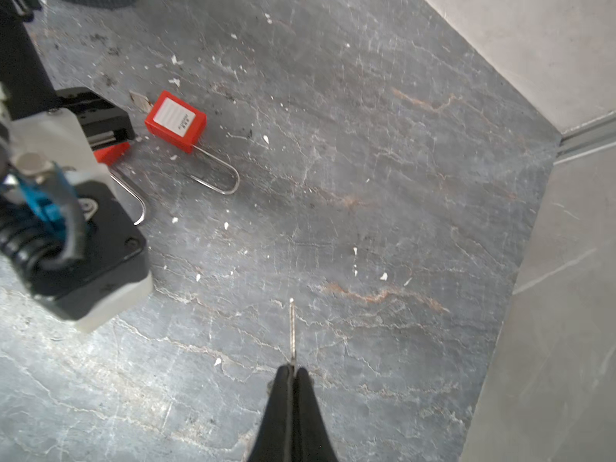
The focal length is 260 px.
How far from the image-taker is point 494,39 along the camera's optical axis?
0.430m

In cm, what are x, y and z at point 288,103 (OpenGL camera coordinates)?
(-2.5, 14.4, -31.3)

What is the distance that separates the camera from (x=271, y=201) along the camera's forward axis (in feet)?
0.951

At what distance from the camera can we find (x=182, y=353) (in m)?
0.241

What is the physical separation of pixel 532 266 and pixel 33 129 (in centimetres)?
56.6

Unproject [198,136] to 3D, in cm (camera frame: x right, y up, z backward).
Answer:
(-11.4, 9.2, -26.3)

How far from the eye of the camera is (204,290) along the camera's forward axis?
255mm

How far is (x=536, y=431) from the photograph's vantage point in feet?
1.095

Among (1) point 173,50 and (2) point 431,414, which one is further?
(2) point 431,414

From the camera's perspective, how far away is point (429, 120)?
15.03 inches

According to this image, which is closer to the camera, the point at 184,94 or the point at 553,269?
the point at 184,94

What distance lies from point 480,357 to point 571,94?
0.416 meters

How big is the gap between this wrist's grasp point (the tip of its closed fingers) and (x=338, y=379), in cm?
22.1

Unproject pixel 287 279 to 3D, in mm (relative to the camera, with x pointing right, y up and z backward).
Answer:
(-23, -49, -284)

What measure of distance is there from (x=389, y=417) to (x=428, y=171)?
0.291m

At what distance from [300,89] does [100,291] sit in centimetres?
30.8

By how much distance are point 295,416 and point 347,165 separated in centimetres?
28.9

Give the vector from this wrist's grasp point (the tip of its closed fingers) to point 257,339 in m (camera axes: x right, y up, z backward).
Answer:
(-0.046, -0.054, -0.171)

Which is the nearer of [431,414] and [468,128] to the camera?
[431,414]

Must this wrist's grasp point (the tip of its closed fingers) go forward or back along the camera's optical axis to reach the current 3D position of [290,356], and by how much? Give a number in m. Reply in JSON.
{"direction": "forward", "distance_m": 0.174}

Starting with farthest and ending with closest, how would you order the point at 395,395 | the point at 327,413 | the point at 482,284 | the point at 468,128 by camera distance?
the point at 468,128 → the point at 482,284 → the point at 395,395 → the point at 327,413

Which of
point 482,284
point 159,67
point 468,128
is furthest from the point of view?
point 468,128

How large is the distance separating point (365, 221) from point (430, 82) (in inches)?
9.07

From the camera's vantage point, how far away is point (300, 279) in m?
0.288

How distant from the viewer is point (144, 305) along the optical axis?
236 mm

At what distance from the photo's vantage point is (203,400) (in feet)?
0.791

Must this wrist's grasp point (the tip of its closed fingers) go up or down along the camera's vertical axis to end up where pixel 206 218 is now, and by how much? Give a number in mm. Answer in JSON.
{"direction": "up", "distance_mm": 63}
